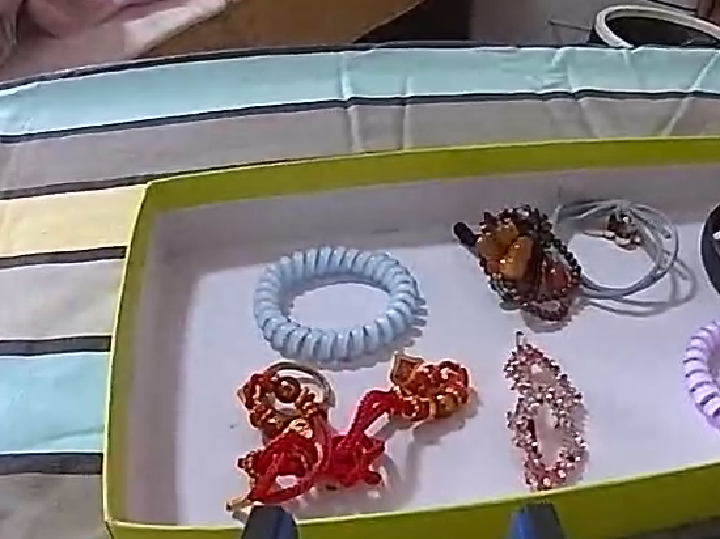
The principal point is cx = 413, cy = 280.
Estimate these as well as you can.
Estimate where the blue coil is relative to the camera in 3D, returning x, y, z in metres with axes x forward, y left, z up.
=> (0.251, 0.028, -0.008)
